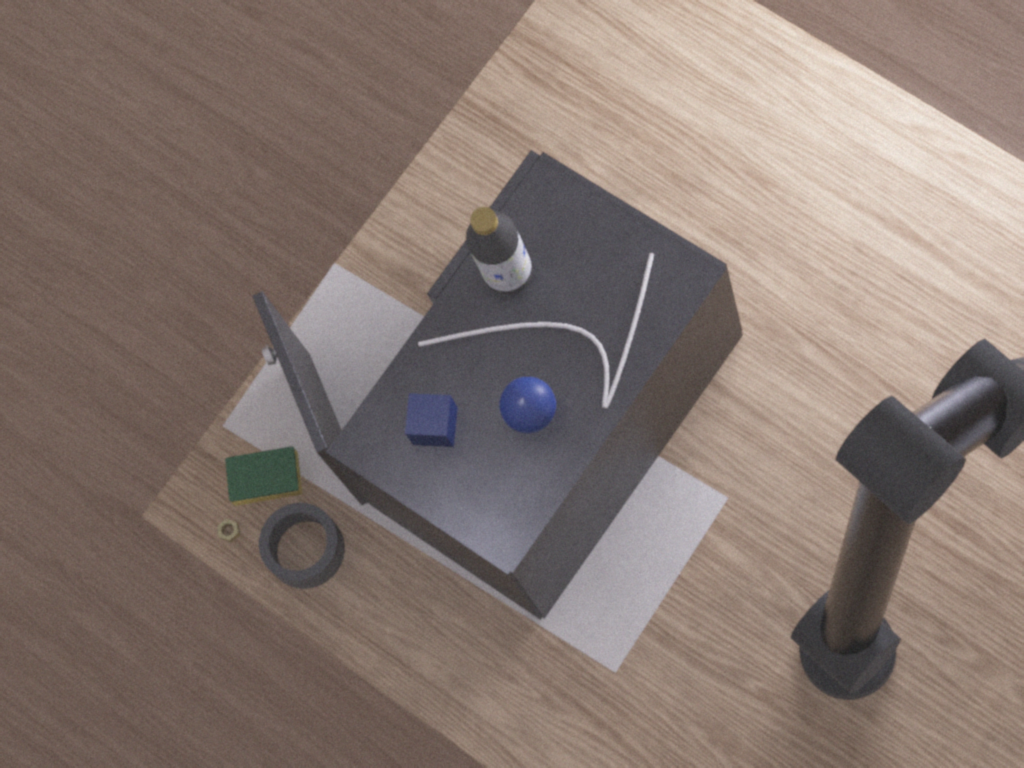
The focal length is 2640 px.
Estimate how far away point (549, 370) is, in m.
3.153
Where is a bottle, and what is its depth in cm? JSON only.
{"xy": [498, 251], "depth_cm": 306.0}
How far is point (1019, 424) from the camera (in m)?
2.813
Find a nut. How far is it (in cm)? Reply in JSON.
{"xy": [233, 535], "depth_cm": 341.8}
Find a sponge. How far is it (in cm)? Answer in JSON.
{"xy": [263, 476], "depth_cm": 342.0}
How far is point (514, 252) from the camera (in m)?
3.085
